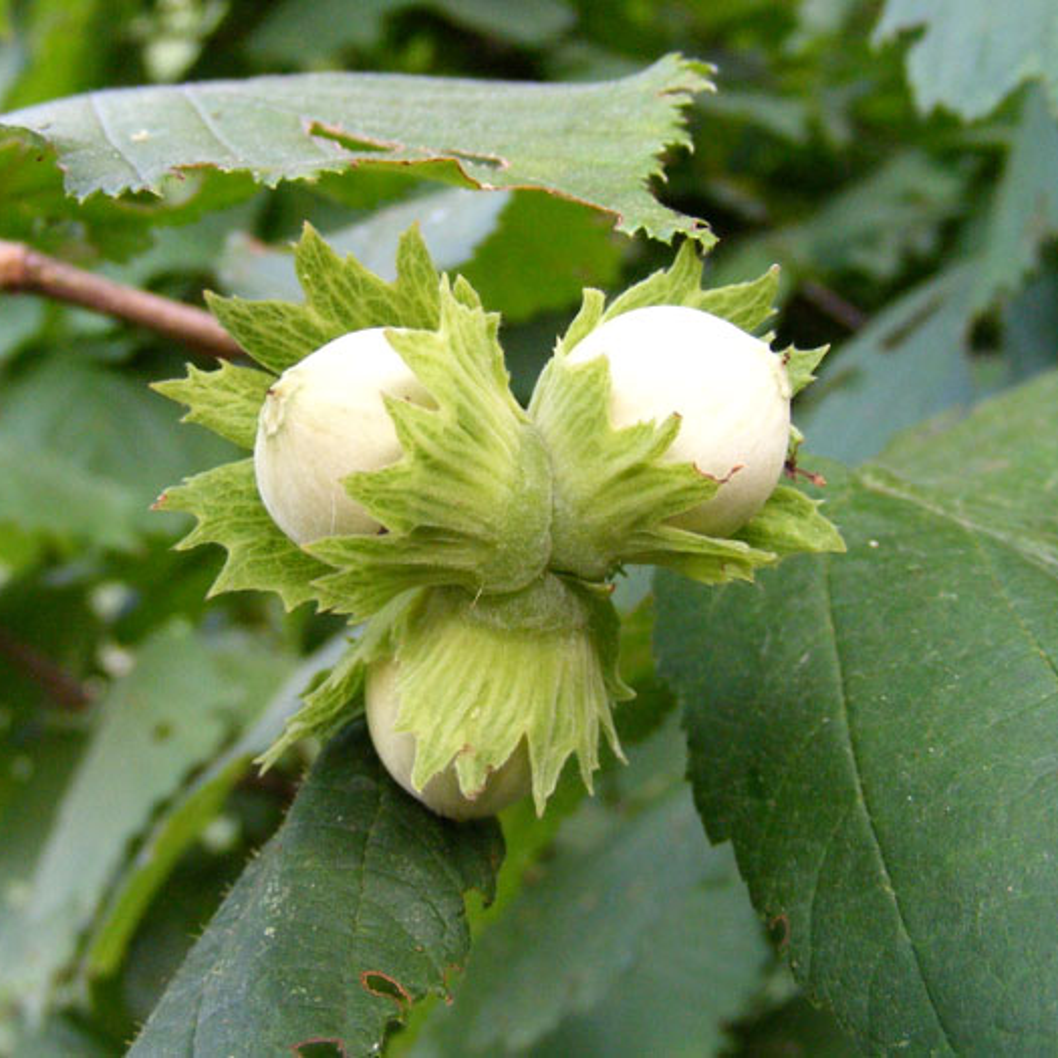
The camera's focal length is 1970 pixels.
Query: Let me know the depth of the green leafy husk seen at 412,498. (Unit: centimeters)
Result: 14.3 cm
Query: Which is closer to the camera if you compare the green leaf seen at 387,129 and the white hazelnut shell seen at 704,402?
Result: the white hazelnut shell
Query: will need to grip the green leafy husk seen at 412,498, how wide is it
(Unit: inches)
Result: 1.1 in
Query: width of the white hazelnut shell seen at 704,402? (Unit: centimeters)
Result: 1.7 cm
